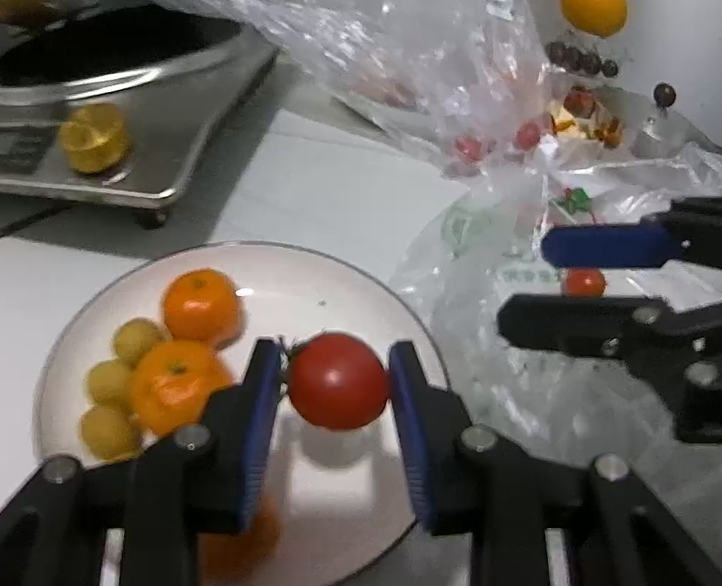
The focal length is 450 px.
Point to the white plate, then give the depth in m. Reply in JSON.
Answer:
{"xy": [334, 275], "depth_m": 0.232}

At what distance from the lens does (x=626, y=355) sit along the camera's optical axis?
10.7 centimetres

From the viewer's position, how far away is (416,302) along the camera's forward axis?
0.248m

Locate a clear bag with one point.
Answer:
(443, 29)

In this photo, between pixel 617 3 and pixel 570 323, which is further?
pixel 617 3

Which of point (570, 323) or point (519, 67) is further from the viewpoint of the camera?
point (519, 67)

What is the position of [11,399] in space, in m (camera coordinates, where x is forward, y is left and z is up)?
(0.176, 0.180, -0.063)

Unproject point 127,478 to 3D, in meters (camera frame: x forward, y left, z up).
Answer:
(0.070, 0.042, -0.036)

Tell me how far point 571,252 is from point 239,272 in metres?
0.165

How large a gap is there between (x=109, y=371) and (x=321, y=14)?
0.376m

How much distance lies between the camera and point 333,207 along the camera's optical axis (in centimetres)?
32.2

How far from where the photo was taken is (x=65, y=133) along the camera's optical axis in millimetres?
191

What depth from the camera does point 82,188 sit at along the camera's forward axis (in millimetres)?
207

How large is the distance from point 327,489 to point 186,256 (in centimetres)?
13.8

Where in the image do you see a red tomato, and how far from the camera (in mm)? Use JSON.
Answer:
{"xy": [337, 381], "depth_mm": 112}

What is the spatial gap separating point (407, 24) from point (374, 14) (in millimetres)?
29

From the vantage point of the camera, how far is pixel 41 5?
188 millimetres

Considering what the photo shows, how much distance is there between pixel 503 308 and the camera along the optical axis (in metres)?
0.138

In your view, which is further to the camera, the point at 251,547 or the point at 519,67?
the point at 519,67

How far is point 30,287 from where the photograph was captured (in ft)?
0.753

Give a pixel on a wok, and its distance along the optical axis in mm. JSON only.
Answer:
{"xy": [104, 51], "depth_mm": 279}
